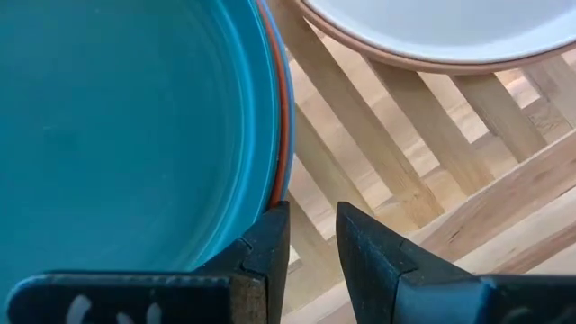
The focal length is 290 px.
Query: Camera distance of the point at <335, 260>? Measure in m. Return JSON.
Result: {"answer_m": 0.141}
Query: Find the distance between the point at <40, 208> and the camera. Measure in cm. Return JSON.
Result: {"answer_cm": 13.4}
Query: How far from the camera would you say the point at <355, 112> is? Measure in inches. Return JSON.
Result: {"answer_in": 5.5}
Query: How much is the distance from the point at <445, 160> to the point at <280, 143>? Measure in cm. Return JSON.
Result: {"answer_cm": 7.8}
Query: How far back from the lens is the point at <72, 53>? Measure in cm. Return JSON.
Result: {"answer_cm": 12.6}
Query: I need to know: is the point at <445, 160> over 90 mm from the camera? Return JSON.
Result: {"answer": true}
